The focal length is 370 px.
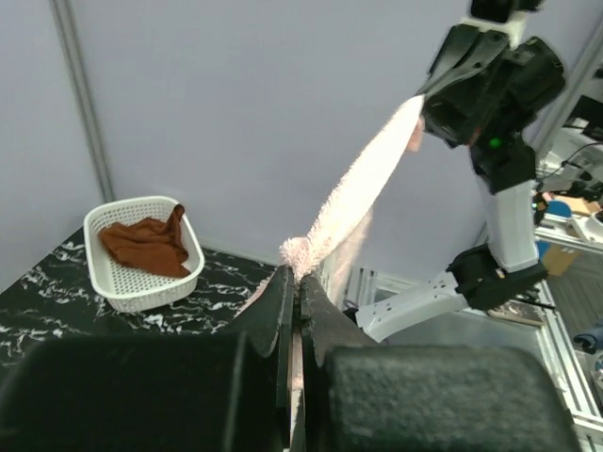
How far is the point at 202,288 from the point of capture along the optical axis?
2.980ft

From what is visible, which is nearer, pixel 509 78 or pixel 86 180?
pixel 509 78

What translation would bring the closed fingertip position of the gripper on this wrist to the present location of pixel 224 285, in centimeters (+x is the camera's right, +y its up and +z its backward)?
(-19.5, -12.3, -77.7)

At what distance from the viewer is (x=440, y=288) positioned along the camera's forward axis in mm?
635

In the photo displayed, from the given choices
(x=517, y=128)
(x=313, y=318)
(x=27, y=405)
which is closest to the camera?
(x=27, y=405)

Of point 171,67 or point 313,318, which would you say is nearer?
point 313,318

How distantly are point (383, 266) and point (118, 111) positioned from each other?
2.633ft

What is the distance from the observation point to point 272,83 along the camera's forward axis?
30.89 inches

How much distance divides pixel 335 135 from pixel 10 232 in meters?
0.76

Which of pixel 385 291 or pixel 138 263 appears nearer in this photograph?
pixel 138 263

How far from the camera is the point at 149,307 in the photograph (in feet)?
2.72

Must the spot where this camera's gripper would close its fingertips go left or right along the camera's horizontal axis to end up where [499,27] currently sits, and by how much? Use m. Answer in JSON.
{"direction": "right", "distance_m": 0.188}

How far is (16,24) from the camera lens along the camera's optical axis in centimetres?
71.2

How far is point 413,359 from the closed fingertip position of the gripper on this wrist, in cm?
11.7

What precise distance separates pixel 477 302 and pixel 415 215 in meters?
0.33

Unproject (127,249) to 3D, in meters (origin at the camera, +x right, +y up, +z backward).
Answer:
(-0.439, -0.049, -0.915)

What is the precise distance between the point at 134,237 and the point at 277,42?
0.59m

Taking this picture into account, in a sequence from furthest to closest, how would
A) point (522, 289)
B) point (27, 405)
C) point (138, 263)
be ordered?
point (138, 263), point (522, 289), point (27, 405)

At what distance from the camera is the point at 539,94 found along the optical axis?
1.308 ft

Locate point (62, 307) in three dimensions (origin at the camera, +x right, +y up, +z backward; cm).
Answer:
(-53.8, -17.5, -81.4)

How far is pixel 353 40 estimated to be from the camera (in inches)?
27.57

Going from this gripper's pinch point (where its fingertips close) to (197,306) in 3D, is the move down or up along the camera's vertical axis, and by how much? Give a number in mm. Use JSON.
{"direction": "down", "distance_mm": 163}

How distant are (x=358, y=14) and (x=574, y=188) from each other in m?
0.76

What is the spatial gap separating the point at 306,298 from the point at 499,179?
1.485 ft

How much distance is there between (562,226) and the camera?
1.25 m

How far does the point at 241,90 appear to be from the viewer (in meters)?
0.81

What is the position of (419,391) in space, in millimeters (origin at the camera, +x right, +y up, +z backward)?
(10, -14, -32)
